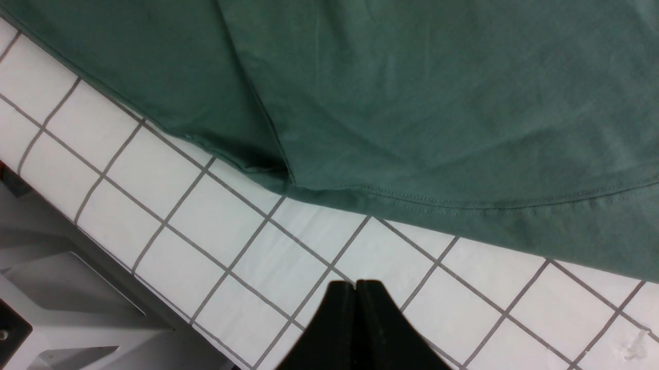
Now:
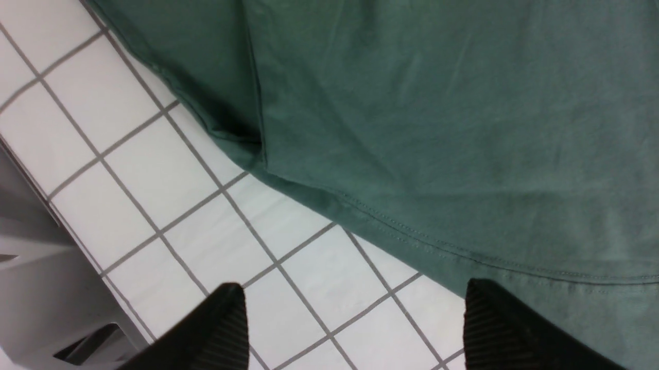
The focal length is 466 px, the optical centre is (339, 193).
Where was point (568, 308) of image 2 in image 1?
[599, 225]
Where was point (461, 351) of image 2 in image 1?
[518, 298]
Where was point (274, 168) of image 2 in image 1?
[301, 181]
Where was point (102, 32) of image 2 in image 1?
[140, 124]
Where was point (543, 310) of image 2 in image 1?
[577, 233]
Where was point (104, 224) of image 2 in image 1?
[182, 277]
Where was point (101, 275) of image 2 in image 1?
[190, 323]
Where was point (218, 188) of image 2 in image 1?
[264, 218]
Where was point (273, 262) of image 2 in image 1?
[327, 266]
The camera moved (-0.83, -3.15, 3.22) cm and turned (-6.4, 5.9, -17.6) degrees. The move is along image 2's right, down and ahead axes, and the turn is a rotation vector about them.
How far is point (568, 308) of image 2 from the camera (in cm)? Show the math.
In image 1: (599, 225)
Lens distortion: small
Without the rotation = (599, 225) rotated by (6.4, -5.9, 17.6) degrees = (525, 239)
Shift in y = 239 − 308 = -69 px
Pixels from centre = 239 − 193 = 46 px
Depth = (focal length × move down − pixels from centre × move ahead) ÷ shift = (466 × (-3.15) − 46 × 3.22) ÷ (-69) = (-1467.9 − 148.12) ÷ (-69) = -1616.02 ÷ (-69) = 23.4 cm
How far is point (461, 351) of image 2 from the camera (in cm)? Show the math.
In image 1: (518, 298)
Lens distortion: small
Without the rotation = (518, 298) rotated by (6.4, -5.9, 17.6) degrees = (432, 282)
Shift in y = 282 − 351 = -69 px
Pixels from centre = 282 − 193 = 89 px
Depth = (focal length × move down − pixels from centre × move ahead) ÷ shift = (466 × (-3.15) − 89 × 3.22) ÷ (-69) = (-1467.9 − 286.58) ÷ (-69) = -1754.48 ÷ (-69) = 25.4 cm
